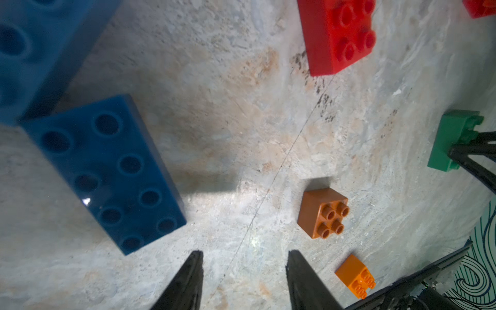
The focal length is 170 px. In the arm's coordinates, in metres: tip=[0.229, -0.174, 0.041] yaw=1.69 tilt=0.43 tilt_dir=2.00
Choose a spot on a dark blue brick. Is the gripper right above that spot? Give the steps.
Dark blue brick: pixel (95, 142)
Spot straight below the gripper: (225, 218)
Offset right in the image ≈ -0.055 m
Offset up in the image ≈ 0.063 m
Image right, in the arm's axes = (cos(yaw), sin(yaw)) = (cos(1.69), sin(1.69)) = (-0.119, 0.993)
Image up, in the arm's axes = (-sin(yaw), cos(yaw)) = (-0.993, -0.119)
Move = offset right * image right + offset up * image up = -0.055 * (-0.119, 0.993) + 0.063 * (-0.993, -0.119) = (-0.056, -0.062) m
Target = tip + move = (0.229, -0.174) + (-0.056, -0.062) = (0.173, -0.236) m
Length of the move = sqrt((-0.056)^2 + (-0.062)^2) = 0.084 m
Lined up (within 0.02 m)? 0.084 >= 0.02, so no
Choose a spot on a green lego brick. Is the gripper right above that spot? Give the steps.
Green lego brick: pixel (448, 131)
Spot straight below the gripper: (225, 218)
Offset right in the image ≈ 0.270 m
Offset up in the image ≈ 0.038 m
Image right, in the arm's axes = (cos(yaw), sin(yaw)) = (cos(1.69), sin(1.69)) = (-0.119, 0.993)
Image up, in the arm's axes = (-sin(yaw), cos(yaw)) = (-0.993, -0.119)
Move = offset right * image right + offset up * image up = 0.270 * (-0.119, 0.993) + 0.038 * (-0.993, -0.119) = (-0.070, 0.264) m
Target = tip + move = (0.229, -0.174) + (-0.070, 0.264) = (0.159, 0.090) m
Length of the move = sqrt((-0.070)^2 + 0.264^2) = 0.273 m
Lined up (within 0.02 m)? 0.273 >= 0.02, so no
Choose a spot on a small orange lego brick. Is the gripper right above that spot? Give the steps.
Small orange lego brick: pixel (354, 273)
Spot straight below the gripper: (225, 218)
Offset right in the image ≈ 0.148 m
Offset up in the image ≈ -0.108 m
Image right, in the arm's axes = (cos(yaw), sin(yaw)) = (cos(1.69), sin(1.69)) = (-0.119, 0.993)
Image up, in the arm's axes = (-sin(yaw), cos(yaw)) = (-0.993, -0.119)
Move = offset right * image right + offset up * image up = 0.148 * (-0.119, 0.993) + (-0.108) * (-0.993, -0.119) = (0.090, 0.160) m
Target = tip + move = (0.229, -0.174) + (0.090, 0.160) = (0.319, -0.014) m
Length of the move = sqrt(0.090^2 + 0.160^2) = 0.184 m
Lined up (within 0.02 m)? 0.184 >= 0.02, so no
